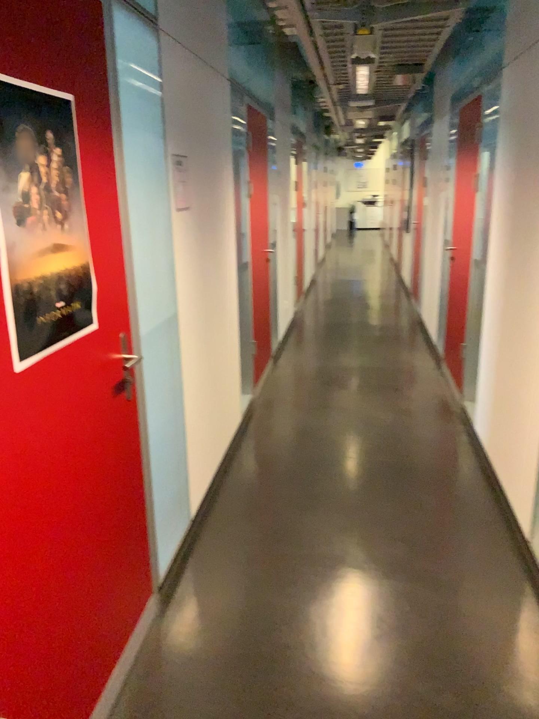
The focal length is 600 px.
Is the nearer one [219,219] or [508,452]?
[508,452]

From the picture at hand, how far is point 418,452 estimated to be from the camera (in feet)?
11.9

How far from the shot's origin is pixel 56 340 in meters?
1.43

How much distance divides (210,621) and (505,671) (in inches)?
41.0

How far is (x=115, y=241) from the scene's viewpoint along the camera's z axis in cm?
189

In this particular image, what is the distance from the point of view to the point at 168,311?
7.82 feet

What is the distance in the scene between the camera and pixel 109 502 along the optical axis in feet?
6.19

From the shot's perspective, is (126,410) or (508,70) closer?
(126,410)

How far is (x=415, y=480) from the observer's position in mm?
3273

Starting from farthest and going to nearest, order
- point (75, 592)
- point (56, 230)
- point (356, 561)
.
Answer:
point (356, 561) > point (75, 592) > point (56, 230)

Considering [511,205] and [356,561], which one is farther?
[511,205]

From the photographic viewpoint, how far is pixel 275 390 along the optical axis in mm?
4773

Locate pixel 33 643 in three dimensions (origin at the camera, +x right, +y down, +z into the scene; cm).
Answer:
(-57, 71, 146)

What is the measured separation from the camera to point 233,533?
2.81 metres

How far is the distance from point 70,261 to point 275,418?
2896 millimetres

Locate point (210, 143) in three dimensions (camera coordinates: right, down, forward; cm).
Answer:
(-30, -107, 307)

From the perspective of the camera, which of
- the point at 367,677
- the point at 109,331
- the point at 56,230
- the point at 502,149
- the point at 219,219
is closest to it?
the point at 56,230

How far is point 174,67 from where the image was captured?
2316 millimetres

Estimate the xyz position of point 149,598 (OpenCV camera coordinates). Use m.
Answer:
(-0.44, 0.92, 2.22)

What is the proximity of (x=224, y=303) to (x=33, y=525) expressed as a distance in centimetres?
200

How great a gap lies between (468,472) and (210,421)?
1.47m

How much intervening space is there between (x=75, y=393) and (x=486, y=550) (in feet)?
6.40

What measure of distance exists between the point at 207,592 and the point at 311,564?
1.53 feet
